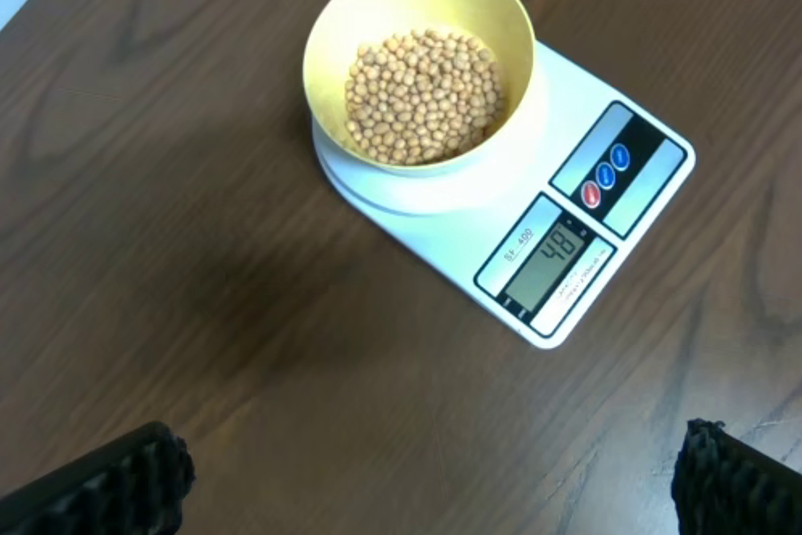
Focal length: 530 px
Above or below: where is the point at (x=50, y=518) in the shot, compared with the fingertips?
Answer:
below
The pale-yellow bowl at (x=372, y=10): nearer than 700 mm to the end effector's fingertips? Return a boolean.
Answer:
true
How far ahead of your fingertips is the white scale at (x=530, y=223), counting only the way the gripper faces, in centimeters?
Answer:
approximately 21.5 cm
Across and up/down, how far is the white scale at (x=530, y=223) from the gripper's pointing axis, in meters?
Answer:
0.056 m to the right, 0.035 m down
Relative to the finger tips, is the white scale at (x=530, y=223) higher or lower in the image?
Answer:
higher
